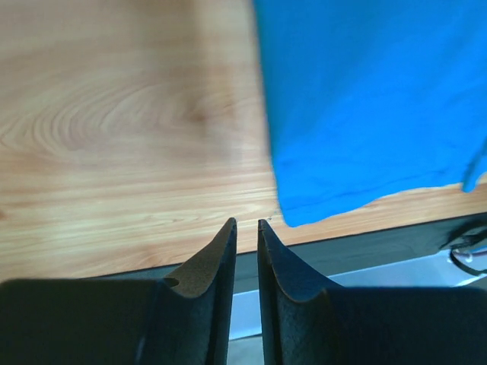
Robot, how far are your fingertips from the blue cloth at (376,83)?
8.9 cm
